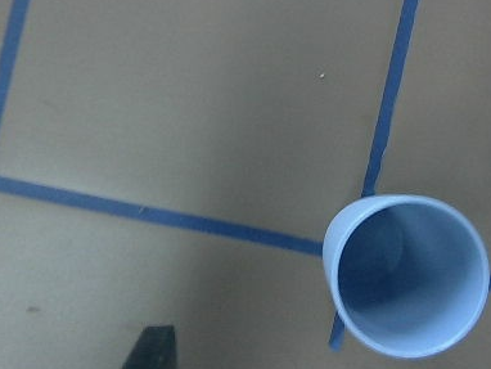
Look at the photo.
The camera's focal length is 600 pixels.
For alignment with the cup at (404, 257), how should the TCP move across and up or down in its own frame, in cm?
5.0 cm right / 5.3 cm down
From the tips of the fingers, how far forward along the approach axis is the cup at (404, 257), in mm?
227 mm
